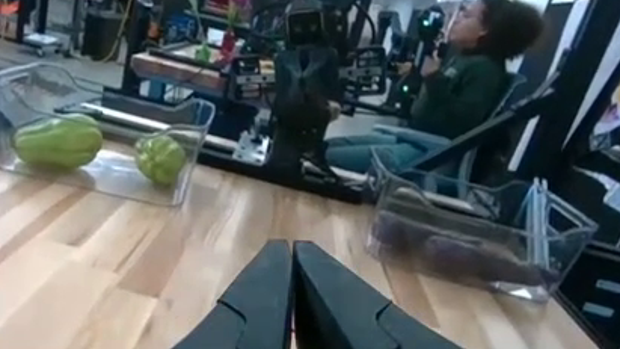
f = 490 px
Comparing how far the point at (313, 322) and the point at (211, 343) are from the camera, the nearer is the point at (211, 343).
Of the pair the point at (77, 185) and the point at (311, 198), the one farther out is the point at (311, 198).
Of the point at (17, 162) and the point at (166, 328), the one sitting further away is the point at (17, 162).
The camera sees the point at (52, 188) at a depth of 53.0 centimetres.
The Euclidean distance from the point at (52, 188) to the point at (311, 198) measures 36.7 centimetres.
